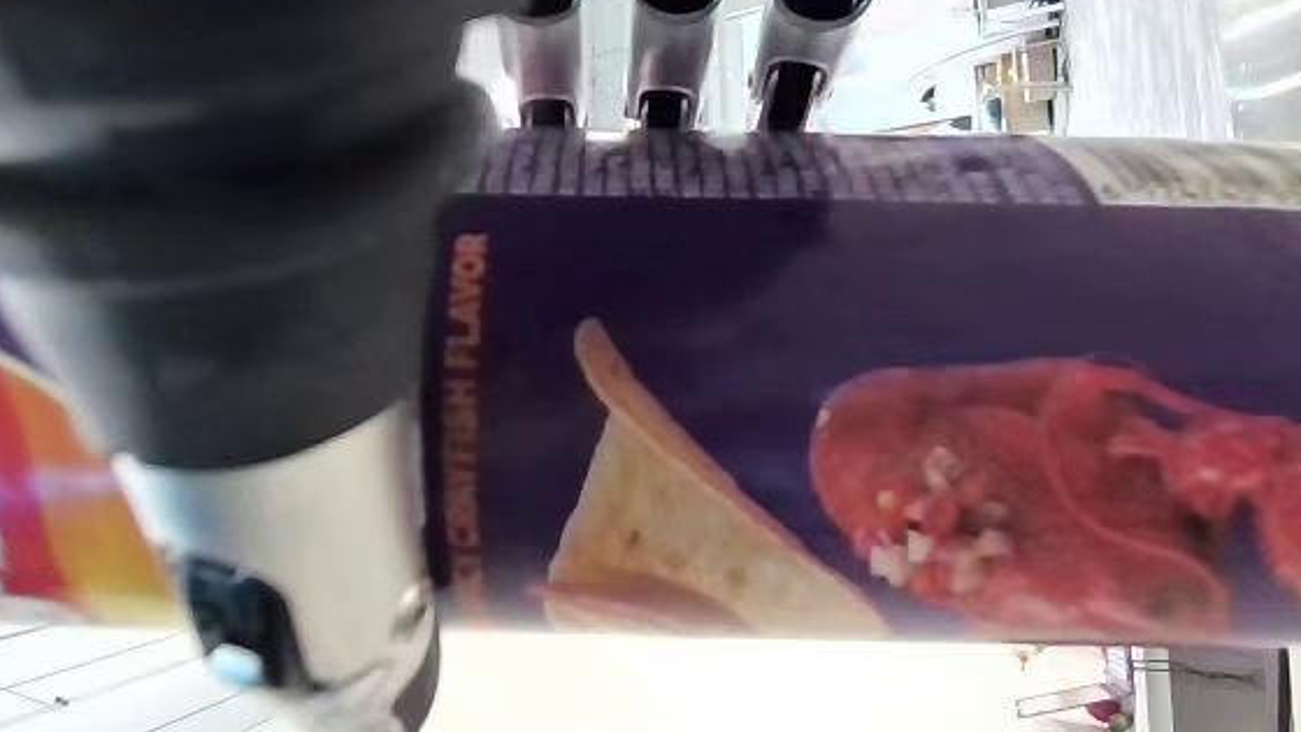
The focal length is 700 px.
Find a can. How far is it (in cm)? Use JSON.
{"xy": [763, 384], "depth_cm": 8.1}
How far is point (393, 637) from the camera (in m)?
0.08
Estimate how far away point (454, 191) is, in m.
0.09
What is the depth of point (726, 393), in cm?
8.1
